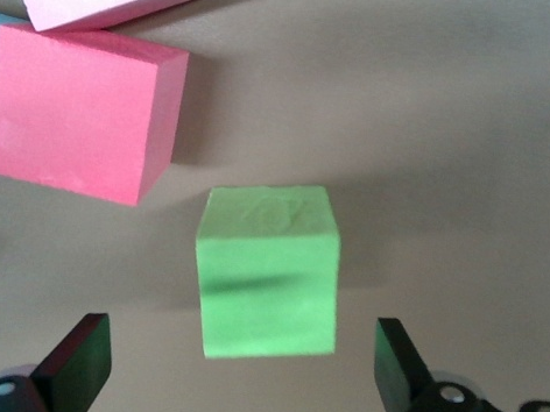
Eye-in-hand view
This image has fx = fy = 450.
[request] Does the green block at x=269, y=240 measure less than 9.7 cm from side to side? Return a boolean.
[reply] true
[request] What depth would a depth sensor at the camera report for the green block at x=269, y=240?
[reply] Roughly 18.7 cm from the viewpoint.
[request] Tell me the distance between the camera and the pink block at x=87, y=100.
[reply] 17.3 cm.
